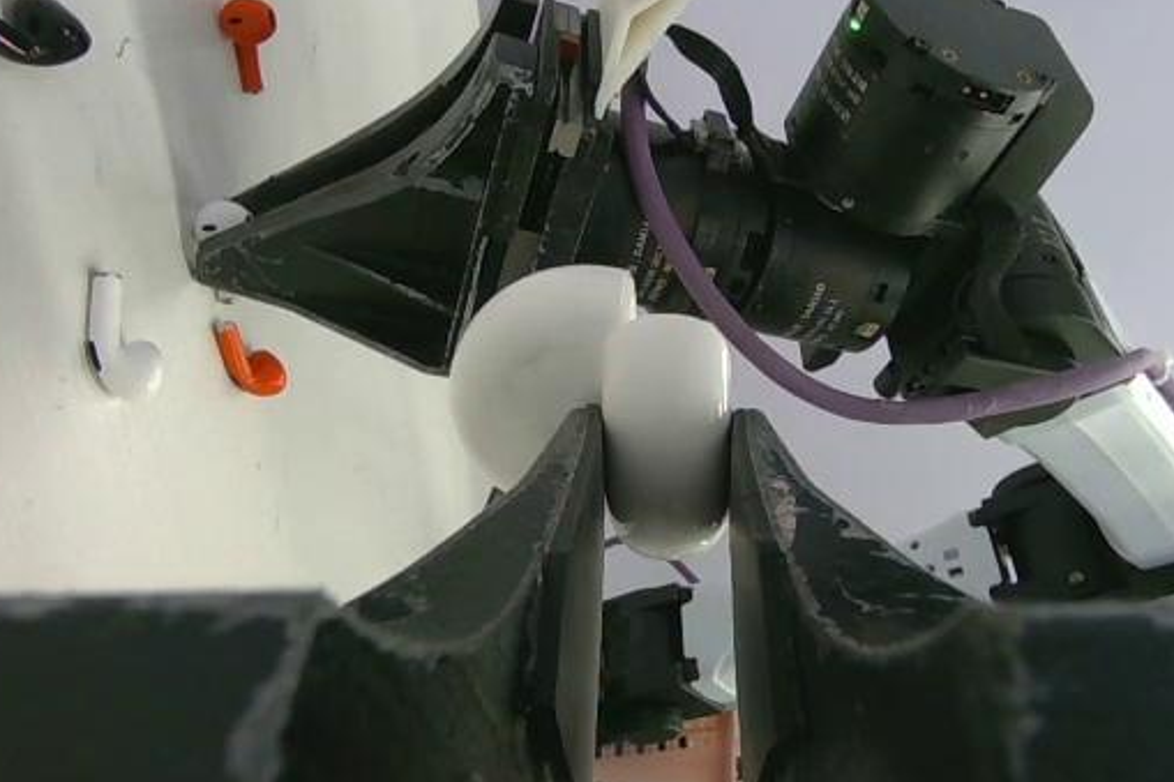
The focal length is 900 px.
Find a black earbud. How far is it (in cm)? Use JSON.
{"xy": [44, 33], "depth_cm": 19.4}
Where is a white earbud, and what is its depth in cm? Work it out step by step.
Location: (130, 367)
Endpoints: (90, 292), (144, 394)
Size in pixels = √((144 − 90)² + (394 − 292)²) = 115 px
Real size ≈ 2.8 cm
Distance from the camera = focal length × real size / size in pixels = 900 × 2.8 / 115 = 21.9 cm
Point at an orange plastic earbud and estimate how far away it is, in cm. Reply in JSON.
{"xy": [247, 21], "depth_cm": 28.9}
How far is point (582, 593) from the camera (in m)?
0.106
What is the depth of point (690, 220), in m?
0.263
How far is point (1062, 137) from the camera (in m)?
0.251
